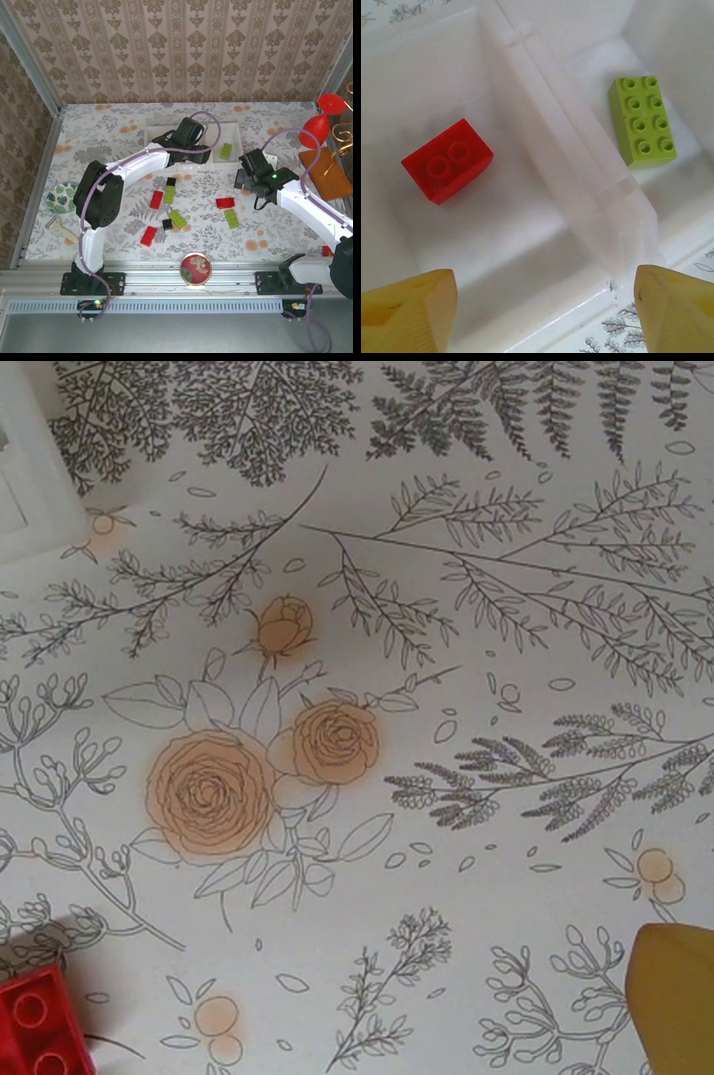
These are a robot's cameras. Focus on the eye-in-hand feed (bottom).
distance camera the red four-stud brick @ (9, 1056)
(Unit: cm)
17.3 centimeters
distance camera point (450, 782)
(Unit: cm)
21.4 centimeters
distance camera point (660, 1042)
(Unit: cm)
9.3 centimeters
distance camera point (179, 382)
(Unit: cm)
21.9 centimeters
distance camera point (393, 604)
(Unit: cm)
21.8 centimeters
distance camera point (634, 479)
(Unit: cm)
23.1 centimeters
